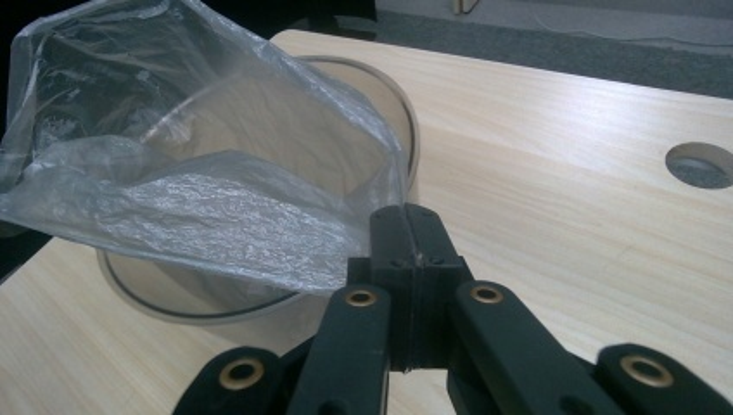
how about point (707,149), is it farther than 0.1 m from the camera
(Y/N)
Y
How far apart, point to point, are point (484,57) and point (656,71) (metres)? Digits only.
0.559
Estimate depth: point (711,372). (in metres) Digits only.
0.225
Depth-wise, how much farther is point (531,42) than point (497,134) (metres)? Digits only.
1.076
Find the distance between point (656,71) and the camera. (in metres) Digits only.
1.231
What's the depth to point (484,57) (metres)? Digits only.
1.449
